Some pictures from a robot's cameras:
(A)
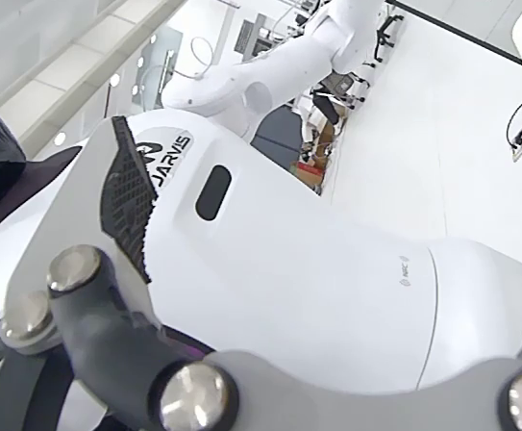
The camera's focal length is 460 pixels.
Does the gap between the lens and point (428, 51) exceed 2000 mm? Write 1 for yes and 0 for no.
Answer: 1
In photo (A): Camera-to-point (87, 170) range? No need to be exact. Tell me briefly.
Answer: Point (87, 170) is at a depth of 114 mm.
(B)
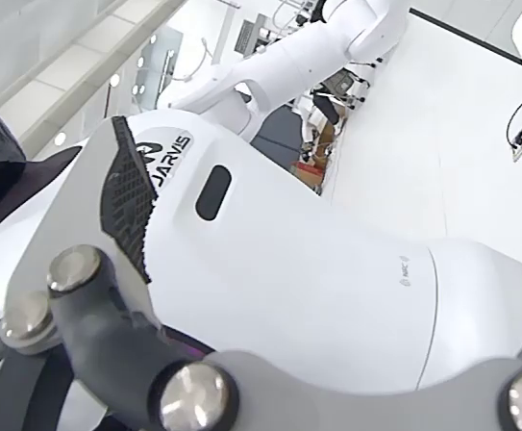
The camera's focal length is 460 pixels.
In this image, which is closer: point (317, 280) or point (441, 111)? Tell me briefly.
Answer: Between point (317, 280) and point (441, 111), the lens is nearest to point (317, 280).
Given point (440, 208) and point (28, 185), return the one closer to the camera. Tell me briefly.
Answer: For point (440, 208) versus point (28, 185), closer to the camera is point (28, 185).
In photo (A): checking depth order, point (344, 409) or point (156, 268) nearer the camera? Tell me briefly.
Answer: Between point (344, 409) and point (156, 268), the lens is nearest to point (344, 409).
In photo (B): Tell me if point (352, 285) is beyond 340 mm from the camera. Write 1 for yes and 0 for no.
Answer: 1
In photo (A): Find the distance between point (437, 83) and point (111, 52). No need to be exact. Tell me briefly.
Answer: Taking depth into account, point (437, 83) and point (111, 52) are 4565 mm apart.
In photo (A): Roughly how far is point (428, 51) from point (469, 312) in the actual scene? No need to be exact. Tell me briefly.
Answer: Going straight from point (428, 51) to point (469, 312) covers 3874 mm.
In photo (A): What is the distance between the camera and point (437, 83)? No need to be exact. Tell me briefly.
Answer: Point (437, 83) lies at roughly 3388 mm from the camera.
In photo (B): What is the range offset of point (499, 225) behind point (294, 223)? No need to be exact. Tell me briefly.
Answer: The distance from the camera to point (499, 225) exceeds that to point (294, 223) by 1532 mm.
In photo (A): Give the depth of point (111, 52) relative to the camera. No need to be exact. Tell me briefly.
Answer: Point (111, 52) has a depth from the camera of 6299 mm.
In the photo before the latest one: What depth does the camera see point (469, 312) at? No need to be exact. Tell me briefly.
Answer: Looking through the camera, point (469, 312) is about 487 mm away.
